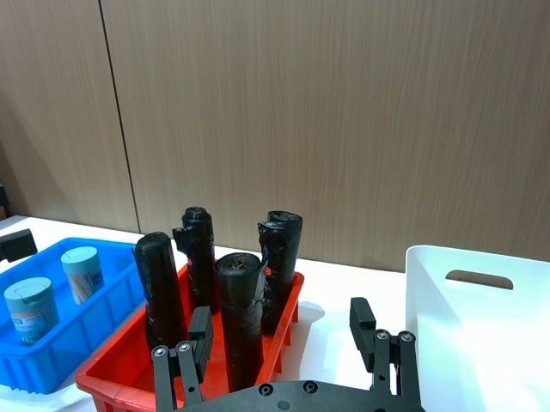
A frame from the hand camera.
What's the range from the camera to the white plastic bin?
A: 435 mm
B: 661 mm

A

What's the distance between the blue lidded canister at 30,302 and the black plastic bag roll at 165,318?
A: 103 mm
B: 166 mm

B

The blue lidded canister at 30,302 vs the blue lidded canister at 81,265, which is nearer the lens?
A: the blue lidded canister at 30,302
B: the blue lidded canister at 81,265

A

